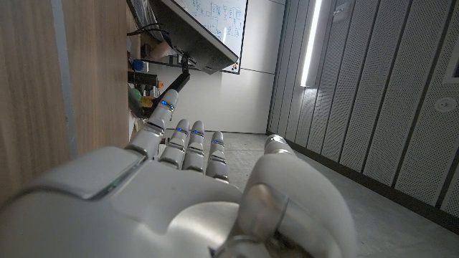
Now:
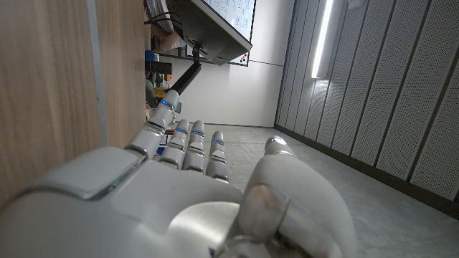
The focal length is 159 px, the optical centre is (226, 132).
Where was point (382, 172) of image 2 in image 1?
[369, 178]
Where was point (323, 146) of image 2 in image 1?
[312, 152]
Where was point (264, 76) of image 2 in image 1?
[255, 84]
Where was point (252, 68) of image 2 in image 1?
[244, 76]
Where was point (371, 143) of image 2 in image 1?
[358, 150]
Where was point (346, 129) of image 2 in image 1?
[334, 136]
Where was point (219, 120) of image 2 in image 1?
[211, 127]
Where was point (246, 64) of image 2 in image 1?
[237, 72]
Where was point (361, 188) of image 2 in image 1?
[349, 195]
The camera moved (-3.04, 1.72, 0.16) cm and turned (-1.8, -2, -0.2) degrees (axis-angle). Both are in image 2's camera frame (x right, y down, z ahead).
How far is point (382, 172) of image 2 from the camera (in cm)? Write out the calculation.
Match in image 1: (369, 178)
Lens distortion: small
Corrected for the turn = (369, 178) rotated by (1.8, 2, 0.2) degrees = (378, 175)
Parallax in x = 378 - 382 = -4 px, too small to triangulate
Depth by eye ~ 118.8 cm
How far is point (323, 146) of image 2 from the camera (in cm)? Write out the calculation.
Match in image 1: (312, 152)
Lens distortion: small
Corrected for the turn = (312, 152) rotated by (1.8, 2, 0.2) degrees = (319, 148)
Parallax in x = 319 - 323 = -4 px, too small to triangulate
Depth by eye ~ 169.3 cm
